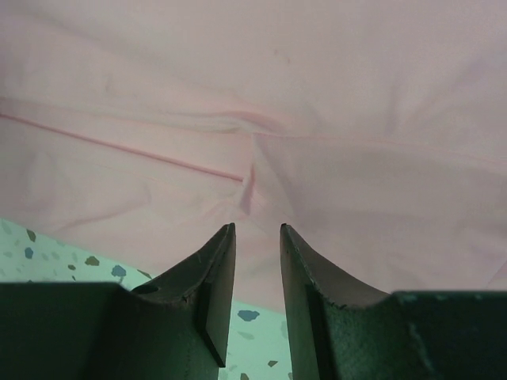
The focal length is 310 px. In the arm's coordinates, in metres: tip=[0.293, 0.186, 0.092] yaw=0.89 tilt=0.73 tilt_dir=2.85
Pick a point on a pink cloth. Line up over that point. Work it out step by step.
Pink cloth: at (317, 95)
Where the gripper would land: (294, 197)
Error right in the picture ≈ 0.014 m
Error up in the picture ≈ 0.070 m
Picture right, in the arm's axes = (cos(yaw), sin(yaw)) = (cos(0.89), sin(0.89)) = (0.629, 0.777)
Picture up, in the arm's axes = (-sin(yaw), cos(yaw)) = (-0.777, 0.629)
Move = error right × picture right + error up × picture up = 0.014 × (0.629, 0.777) + 0.070 × (-0.777, 0.629) = (-0.046, 0.055) m
Goal = tip + move = (0.293, 0.186) + (-0.046, 0.055) = (0.247, 0.241) m
Length of the move = √((-0.046)² + 0.055²) = 0.072 m
Lined up to begin with (within 0.02 m)? 0.072 ≥ 0.02, so no
